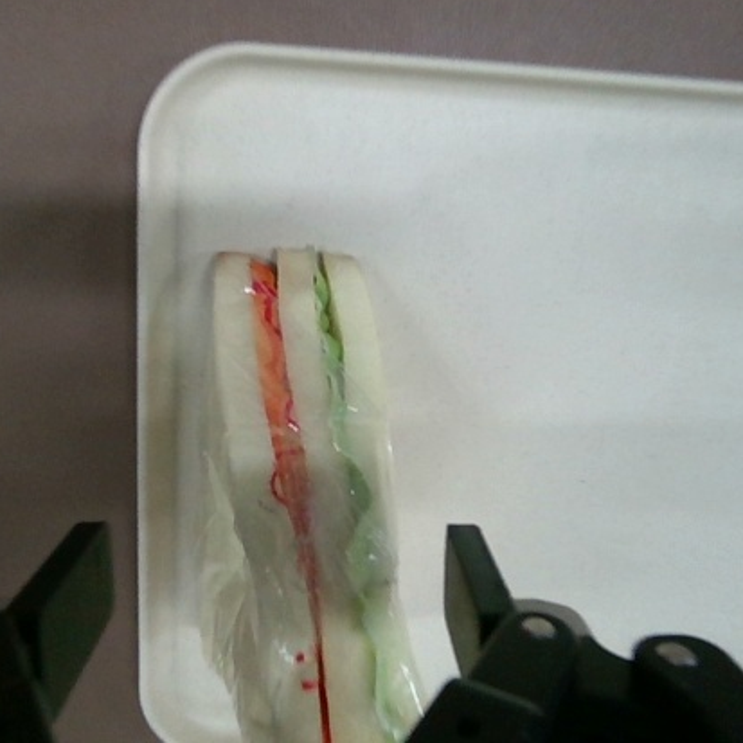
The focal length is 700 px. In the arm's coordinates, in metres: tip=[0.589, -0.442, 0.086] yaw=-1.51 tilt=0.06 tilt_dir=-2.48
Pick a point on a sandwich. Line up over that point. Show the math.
Sandwich: pixel (303, 490)
Where the gripper would land: (284, 505)
Gap right in the picture ≈ 0.005 m
Gap up in the picture ≈ 0.003 m
Picture right, in the arm's axes = (cos(yaw), sin(yaw)) = (cos(-1.51), sin(-1.51)) = (0.061, -0.998)
Picture up, in the arm's axes = (-sin(yaw), cos(yaw)) = (0.998, 0.061)
Move = gap right · picture right + gap up · picture up = 0.005 · (0.061, -0.998) + 0.003 · (0.998, 0.061) = (0.003, -0.005) m
Goal = tip + move = (0.589, -0.442) + (0.003, -0.005) = (0.592, -0.447) m
Distance to move = √(0.003² + (-0.005)²) = 0.006 m
Lined up before moving (within 0.02 m)? 0.006 < 0.02, so yes
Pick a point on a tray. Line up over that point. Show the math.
Tray: pixel (617, 330)
Where the gripper would land: (284, 505)
Gap right in the picture ≈ 0.119 m
Gap up in the picture ≈ 0.028 m
Picture right, in the arm's axes = (cos(yaw), sin(yaw)) = (cos(-1.51), sin(-1.51)) = (0.061, -0.998)
Picture up, in the arm's axes = (-sin(yaw), cos(yaw)) = (0.998, 0.061)
Move = gap right · picture right + gap up · picture up = 0.119 · (0.061, -0.998) + 0.028 · (0.998, 0.061) = (0.035, -0.117) m
Goal = tip + move = (0.589, -0.442) + (0.035, -0.117) = (0.624, -0.559) m
Distance to move = √(0.035² + (-0.117)²) = 0.122 m
Lined up before moving (within 0.02 m)? 0.122 ≥ 0.02, so no
